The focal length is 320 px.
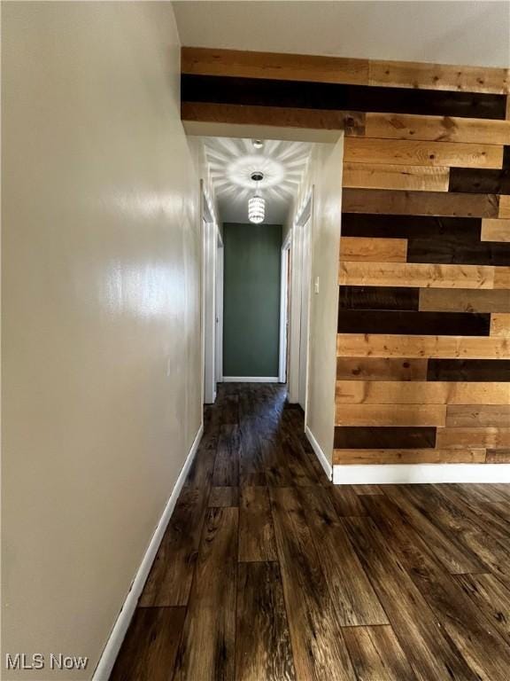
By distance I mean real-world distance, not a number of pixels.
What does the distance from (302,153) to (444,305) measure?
1821 mm

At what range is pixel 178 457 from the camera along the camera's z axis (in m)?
1.84

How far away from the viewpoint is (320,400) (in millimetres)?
2371

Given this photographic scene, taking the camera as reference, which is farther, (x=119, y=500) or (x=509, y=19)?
(x=509, y=19)

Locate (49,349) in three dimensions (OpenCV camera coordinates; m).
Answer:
(-0.42, 0.02, 0.65)

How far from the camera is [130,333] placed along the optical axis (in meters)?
1.08

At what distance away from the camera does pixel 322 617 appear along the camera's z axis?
1.12 meters

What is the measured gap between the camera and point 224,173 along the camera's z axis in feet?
10.6

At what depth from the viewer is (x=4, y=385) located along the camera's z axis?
1.80ft

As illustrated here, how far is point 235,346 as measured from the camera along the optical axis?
4.94 m

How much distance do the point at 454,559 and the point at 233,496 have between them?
3.63 feet

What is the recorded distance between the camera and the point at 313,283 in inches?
105

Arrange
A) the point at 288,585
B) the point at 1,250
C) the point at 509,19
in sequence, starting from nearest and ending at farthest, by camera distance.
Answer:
the point at 1,250
the point at 288,585
the point at 509,19

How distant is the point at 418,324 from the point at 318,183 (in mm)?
1352

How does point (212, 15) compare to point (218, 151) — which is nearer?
point (212, 15)

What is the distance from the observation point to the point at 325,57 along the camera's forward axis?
186cm

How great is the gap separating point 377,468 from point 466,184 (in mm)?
1845

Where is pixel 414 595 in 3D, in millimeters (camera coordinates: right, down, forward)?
(613, 977, 1225)

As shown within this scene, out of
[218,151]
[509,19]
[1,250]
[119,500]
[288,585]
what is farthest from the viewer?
[218,151]

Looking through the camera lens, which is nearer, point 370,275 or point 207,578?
point 207,578

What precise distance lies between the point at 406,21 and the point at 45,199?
206cm

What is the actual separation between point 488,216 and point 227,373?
373cm

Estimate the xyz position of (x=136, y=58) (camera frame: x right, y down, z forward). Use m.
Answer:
(-0.41, -0.98, 1.11)
